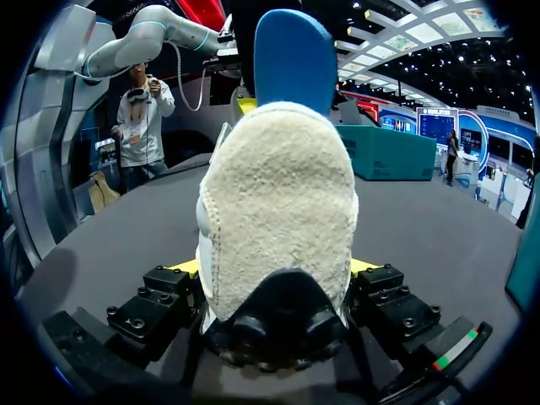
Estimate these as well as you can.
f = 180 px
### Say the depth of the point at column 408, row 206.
It's 0.263 m away.

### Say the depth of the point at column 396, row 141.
It's 0.374 m away.

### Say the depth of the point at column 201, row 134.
It's 2.348 m away.

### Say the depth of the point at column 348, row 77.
It's 5.023 m away.

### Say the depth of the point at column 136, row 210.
It's 0.253 m away.

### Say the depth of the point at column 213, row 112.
It's 2.293 m away.

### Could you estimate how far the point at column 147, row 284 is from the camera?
0.061 m, roughly.

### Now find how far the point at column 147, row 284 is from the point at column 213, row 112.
The distance is about 2.670 m.

